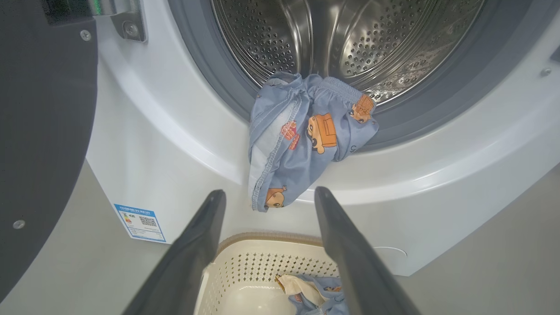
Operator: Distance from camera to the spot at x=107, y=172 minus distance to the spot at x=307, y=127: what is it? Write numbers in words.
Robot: Five centimetres.
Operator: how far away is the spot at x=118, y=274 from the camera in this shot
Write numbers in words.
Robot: Forty centimetres.
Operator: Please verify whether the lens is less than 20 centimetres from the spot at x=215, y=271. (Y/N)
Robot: N.
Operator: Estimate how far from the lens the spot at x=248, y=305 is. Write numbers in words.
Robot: Forty-one centimetres.
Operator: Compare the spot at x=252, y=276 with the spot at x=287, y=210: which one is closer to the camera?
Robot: The spot at x=287, y=210.
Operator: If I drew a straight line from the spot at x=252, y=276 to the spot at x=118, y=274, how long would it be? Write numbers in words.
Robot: Twenty-four centimetres.
